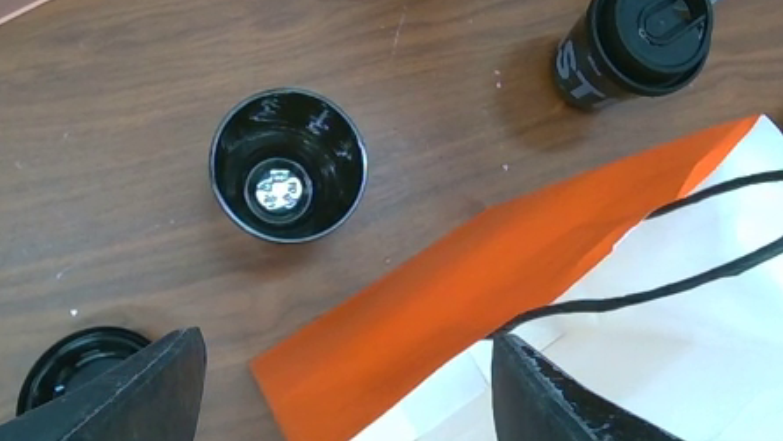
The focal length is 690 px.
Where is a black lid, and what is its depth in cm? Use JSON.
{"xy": [655, 14], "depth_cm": 44.1}
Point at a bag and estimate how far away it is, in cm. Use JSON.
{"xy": [752, 362], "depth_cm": 25.7}
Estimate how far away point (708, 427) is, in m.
0.248
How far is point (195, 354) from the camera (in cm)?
14.3
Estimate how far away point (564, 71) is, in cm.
50.8
